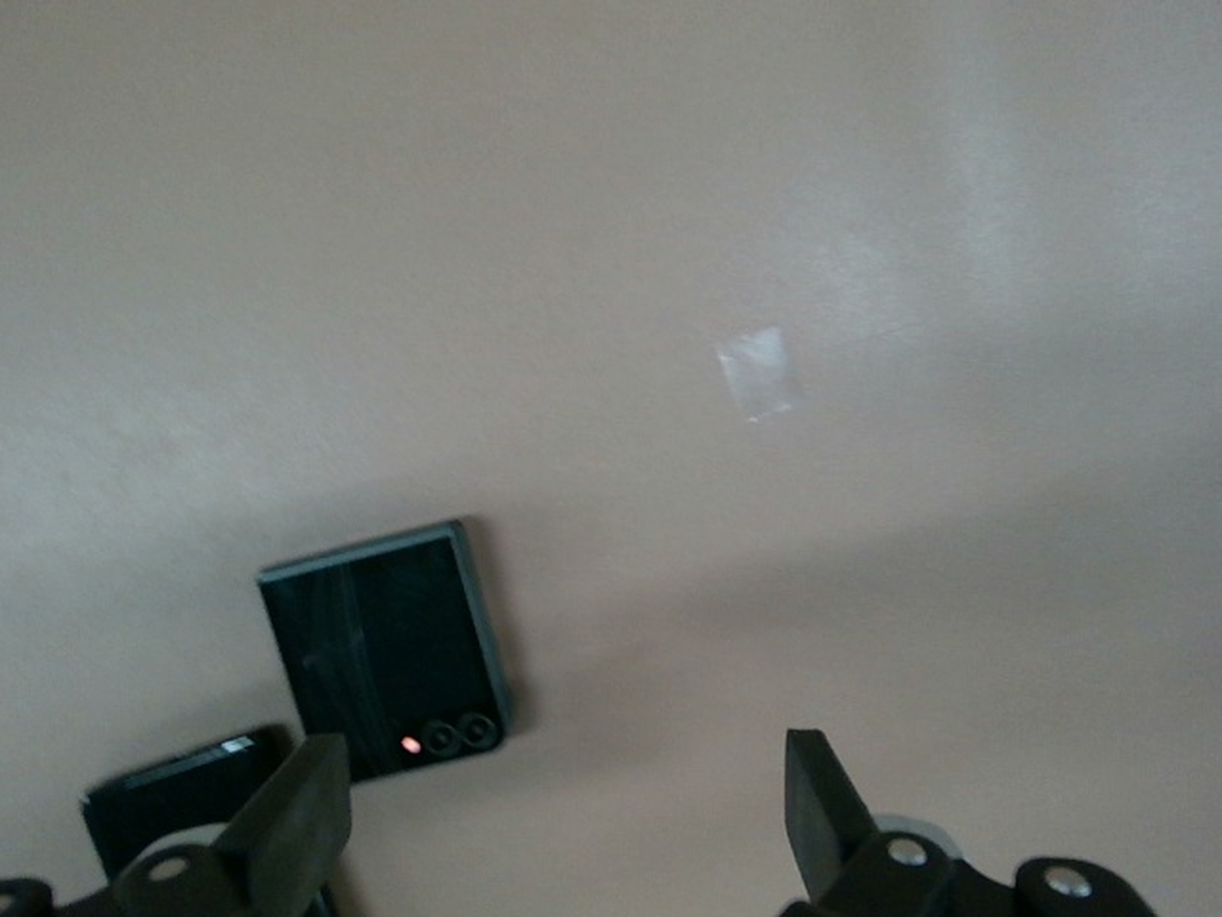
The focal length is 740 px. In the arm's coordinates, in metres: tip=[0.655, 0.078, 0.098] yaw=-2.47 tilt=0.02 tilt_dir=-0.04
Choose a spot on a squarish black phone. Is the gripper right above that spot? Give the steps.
Squarish black phone: pixel (386, 648)
Going straight down, the gripper lands at: (593, 614)
Error right in the picture ≈ -0.072 m
Error up in the picture ≈ -0.008 m
Picture right, in the arm's axes = (cos(yaw), sin(yaw)) = (cos(-2.47), sin(-2.47)) = (-0.783, -0.622)
Picture up, in the arm's axes = (-sin(yaw), cos(yaw)) = (0.622, -0.783)
Move = error right × picture right + error up × picture up = -0.072 × (-0.783, -0.622) + (-0.008) × (0.622, -0.783) = (0.051, 0.051) m
Goal = tip + move = (0.655, 0.078) + (0.051, 0.051) = (0.706, 0.129) m
Length of the move = √(0.051² + 0.051²) = 0.072 m
Lined up (within 0.02 m)? 0.072 ≥ 0.02, so no
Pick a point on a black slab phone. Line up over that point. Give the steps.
Black slab phone: pixel (172, 799)
Going straight down, the gripper lands at: (593, 614)
Error right in the picture ≈ -0.154 m
Error up in the picture ≈ -0.063 m
Picture right, in the arm's axes = (cos(yaw), sin(yaw)) = (cos(-2.47), sin(-2.47)) = (-0.783, -0.622)
Picture up, in the arm's axes = (-sin(yaw), cos(yaw)) = (0.622, -0.783)
Move = error right × picture right + error up × picture up = -0.154 × (-0.783, -0.622) + (-0.063) × (0.622, -0.783) = (0.081, 0.145) m
Goal = tip + move = (0.655, 0.078) + (0.081, 0.145) = (0.736, 0.223) m
Length of the move = √(0.081² + 0.145²) = 0.166 m
Lined up already (within 0.02 m)? 0.166 ≥ 0.02, so no
